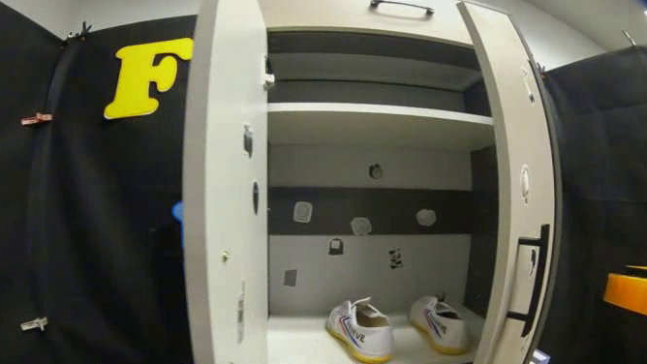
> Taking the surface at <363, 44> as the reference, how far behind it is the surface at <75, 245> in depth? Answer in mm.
161 millimeters
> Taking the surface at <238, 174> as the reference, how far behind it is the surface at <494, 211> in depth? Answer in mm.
364 millimeters
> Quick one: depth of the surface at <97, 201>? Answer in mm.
715 millimeters
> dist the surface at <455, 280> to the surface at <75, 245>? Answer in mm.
1076 millimeters
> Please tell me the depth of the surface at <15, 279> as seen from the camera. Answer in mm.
492 millimeters
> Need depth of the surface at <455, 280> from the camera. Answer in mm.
713 millimeters
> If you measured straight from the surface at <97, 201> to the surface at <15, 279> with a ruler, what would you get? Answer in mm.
374 millimeters
